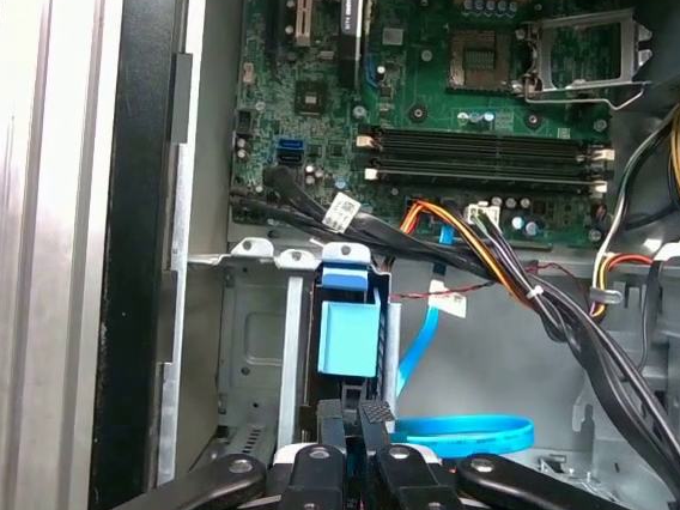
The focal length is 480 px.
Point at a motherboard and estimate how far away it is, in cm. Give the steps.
Location: (455, 77)
Endpoints: (240, 69), (618, 100)
Span in pixels = √((618 - 240)² + (100 - 69)²) = 379 px
Physical span ≈ 23.9 cm
Depth = focal length × physical span / span in pixels = 480 × 23.9 / 379 = 30.3 cm
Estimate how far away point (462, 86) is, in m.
0.309
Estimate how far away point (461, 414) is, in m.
0.328
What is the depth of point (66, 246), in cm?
34.1
